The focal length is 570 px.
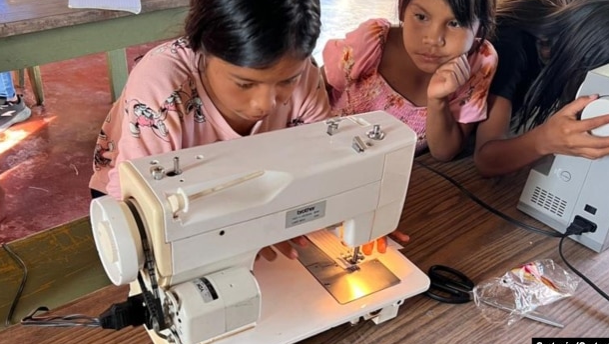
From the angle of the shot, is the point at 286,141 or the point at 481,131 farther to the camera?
the point at 481,131

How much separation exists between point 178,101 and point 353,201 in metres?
0.37

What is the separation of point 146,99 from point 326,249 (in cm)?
39

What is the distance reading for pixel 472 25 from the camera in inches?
46.5

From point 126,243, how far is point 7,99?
2678mm

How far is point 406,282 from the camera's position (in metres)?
0.85

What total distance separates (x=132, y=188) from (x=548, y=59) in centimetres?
97

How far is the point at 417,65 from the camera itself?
1.31 meters

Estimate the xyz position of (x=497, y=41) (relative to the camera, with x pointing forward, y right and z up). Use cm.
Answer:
(134, 45, 30)

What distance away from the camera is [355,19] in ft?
15.3

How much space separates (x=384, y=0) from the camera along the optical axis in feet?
17.3

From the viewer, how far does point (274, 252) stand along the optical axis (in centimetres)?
87

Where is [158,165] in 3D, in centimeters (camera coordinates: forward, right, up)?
(67, -17, 1)

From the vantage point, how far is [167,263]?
25.2 inches

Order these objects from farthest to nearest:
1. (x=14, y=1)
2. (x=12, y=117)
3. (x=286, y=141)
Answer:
(x=12, y=117)
(x=14, y=1)
(x=286, y=141)

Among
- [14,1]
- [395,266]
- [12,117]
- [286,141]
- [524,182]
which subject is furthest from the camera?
[12,117]

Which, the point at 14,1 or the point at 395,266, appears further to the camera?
the point at 14,1

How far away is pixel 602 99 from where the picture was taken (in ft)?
3.10

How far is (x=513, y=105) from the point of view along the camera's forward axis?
4.38 ft

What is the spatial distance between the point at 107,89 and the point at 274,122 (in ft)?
8.28

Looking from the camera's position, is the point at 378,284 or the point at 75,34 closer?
the point at 378,284

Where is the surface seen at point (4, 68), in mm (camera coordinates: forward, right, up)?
(1658, -874, 301)

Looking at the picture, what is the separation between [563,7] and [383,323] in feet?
2.73
